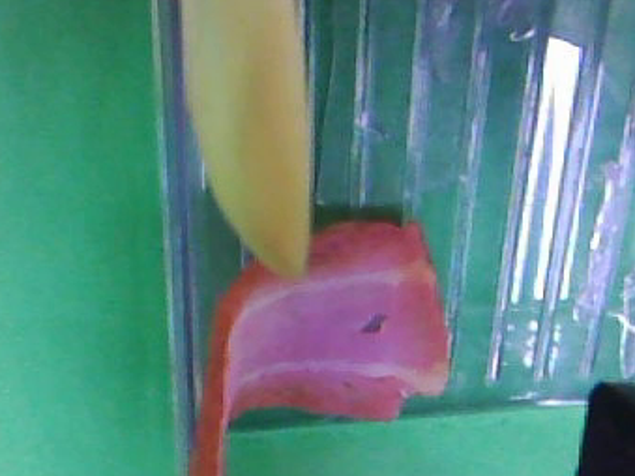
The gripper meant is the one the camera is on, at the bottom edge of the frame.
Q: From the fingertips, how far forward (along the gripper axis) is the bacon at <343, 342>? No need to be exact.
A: I'd say 3 in.
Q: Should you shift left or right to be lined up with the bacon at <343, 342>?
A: That's right.
